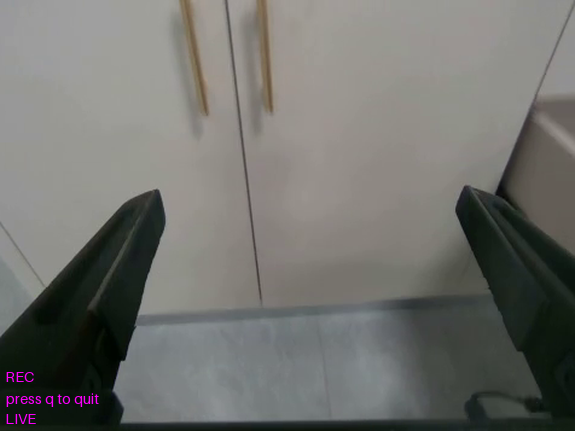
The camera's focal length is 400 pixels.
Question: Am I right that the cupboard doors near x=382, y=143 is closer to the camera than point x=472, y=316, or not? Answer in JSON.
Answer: {"estimate": true}

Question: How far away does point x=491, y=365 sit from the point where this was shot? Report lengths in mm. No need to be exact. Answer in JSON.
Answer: {"estimate_mm": 804}

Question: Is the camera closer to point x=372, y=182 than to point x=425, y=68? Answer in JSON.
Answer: {"estimate": false}

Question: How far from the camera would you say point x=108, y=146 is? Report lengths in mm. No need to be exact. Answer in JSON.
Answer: {"estimate_mm": 513}

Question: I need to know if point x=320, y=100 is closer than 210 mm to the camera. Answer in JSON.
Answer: {"estimate": false}

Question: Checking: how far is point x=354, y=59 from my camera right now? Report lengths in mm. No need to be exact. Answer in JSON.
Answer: {"estimate_mm": 468}

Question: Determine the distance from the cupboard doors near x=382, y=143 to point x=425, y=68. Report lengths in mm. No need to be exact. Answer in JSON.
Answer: {"estimate_mm": 112}

